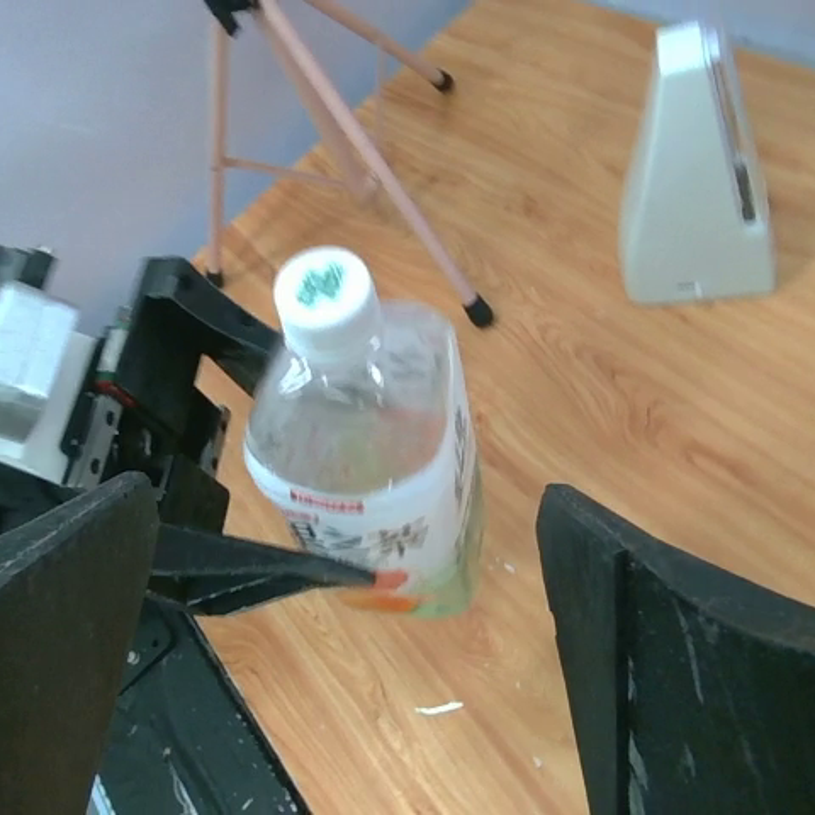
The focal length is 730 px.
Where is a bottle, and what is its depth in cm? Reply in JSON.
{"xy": [362, 466], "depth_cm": 23.7}
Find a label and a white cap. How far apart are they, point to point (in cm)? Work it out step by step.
Label: pixel (398, 527), depth ≈ 25.9 cm
White cap: pixel (328, 304), depth ≈ 20.6 cm
Difference across the image ≈ 7.5 cm
Depth difference = 25.9 - 20.6 = 5.3 cm
Straight-line distance = √(difference across the image² + depth difference²) = √(7.5² + 5.3²) = 9.2 cm
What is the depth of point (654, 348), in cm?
55.5
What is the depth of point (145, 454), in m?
0.308
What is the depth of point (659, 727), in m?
0.085
